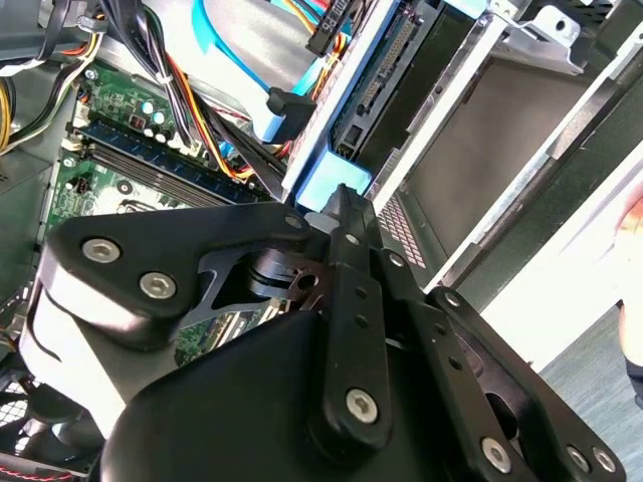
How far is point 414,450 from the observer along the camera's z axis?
0.07 meters

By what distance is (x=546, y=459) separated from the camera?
8.1 cm

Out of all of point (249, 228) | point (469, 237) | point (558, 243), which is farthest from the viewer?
point (558, 243)

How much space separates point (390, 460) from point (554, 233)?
0.13m

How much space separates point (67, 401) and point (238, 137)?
0.24 m

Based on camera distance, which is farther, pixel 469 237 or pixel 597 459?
pixel 469 237

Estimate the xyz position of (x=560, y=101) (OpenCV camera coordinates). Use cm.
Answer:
(10.9, -6.2, 17.8)

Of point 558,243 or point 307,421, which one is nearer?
point 307,421

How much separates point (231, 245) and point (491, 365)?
0.07 m

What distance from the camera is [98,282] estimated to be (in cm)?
6.6

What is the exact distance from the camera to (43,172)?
30.6 cm

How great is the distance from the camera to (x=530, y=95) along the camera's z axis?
20.4 centimetres

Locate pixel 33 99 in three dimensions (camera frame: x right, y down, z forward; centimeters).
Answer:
(-21.0, -10.2, 28.8)

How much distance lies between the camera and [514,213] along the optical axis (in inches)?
6.28

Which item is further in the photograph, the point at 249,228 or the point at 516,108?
the point at 516,108

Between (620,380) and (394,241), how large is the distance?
197.8 centimetres

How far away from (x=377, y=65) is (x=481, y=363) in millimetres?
114

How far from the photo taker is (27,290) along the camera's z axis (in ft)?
1.21

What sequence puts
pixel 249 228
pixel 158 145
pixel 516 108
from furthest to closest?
pixel 158 145
pixel 516 108
pixel 249 228

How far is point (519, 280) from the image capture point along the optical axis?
0.39 meters

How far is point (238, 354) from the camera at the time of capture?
0.229 ft

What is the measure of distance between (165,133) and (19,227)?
5.62 inches

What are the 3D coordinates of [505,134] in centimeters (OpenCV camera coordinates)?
(10.1, -5.7, 21.5)
